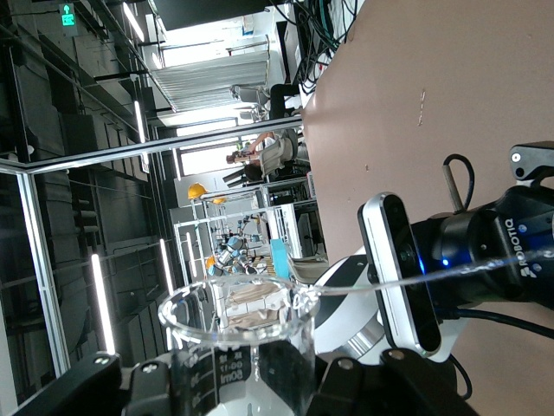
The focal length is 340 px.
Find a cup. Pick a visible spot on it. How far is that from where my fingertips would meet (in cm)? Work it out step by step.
Where the fingertips would meet: at (256, 331), depth: about 16.4 cm
Cup: at (239, 331), depth: about 10.5 cm
Ahead = object depth - fingertip depth = 10.5 - 16.4 = -5.9 cm
Right of the fingertips: about -0.2 cm
Down from the fingertips: about -2.2 cm
Distance = sqrt(ahead^2 + right^2 + down^2) = sqrt((-5.9)^2 + (-0.2)^2 + (-2.2)^2) = 6.3 cm
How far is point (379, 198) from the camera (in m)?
0.229
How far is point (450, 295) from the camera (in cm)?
24.5
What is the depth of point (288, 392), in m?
0.092
